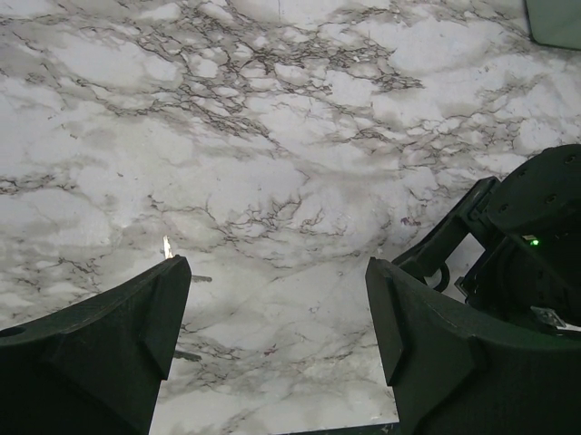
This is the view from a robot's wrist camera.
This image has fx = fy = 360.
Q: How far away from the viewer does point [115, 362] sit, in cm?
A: 8.8 centimeters
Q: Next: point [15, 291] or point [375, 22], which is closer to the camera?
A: point [15, 291]
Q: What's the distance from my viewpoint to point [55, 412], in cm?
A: 6.8 centimeters
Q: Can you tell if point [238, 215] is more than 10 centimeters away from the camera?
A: yes
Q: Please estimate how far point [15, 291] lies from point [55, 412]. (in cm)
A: 29.5 centimeters
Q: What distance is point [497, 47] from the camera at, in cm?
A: 47.0 centimeters
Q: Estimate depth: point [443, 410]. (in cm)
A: 7.7 centimeters
